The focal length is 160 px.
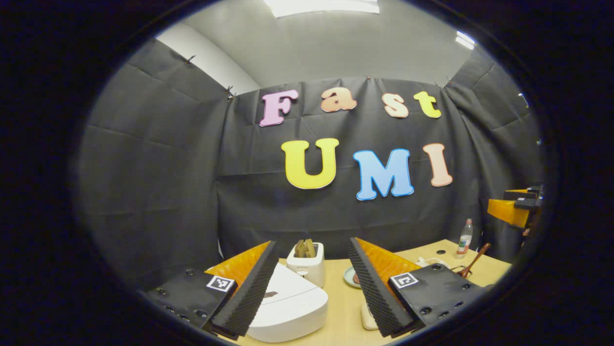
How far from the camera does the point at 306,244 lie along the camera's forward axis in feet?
1.865

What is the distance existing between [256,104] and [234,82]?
181.7cm

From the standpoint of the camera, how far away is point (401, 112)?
84.0 cm

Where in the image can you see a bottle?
(464,238)

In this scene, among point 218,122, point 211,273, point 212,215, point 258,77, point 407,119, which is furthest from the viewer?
point 258,77

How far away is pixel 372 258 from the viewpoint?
0.098m

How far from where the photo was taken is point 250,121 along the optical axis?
3.658ft

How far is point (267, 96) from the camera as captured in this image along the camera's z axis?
1.147m

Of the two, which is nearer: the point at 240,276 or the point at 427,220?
the point at 240,276

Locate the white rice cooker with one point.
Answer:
(289,304)

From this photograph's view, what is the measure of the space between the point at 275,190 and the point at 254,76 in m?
3.151

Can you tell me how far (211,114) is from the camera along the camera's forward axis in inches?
39.53

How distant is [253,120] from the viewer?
1107mm

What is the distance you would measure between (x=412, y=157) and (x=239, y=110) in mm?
1387

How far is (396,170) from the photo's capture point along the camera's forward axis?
779 mm

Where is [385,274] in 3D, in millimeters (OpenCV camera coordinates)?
(51, 75, 72)

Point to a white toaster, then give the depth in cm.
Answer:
[306, 265], 46.0 cm

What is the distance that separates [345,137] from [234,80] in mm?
2594

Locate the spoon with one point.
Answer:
[474,261]

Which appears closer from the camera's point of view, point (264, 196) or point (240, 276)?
point (240, 276)

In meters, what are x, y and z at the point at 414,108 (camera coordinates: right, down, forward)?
(0.747, -0.516, 0.813)
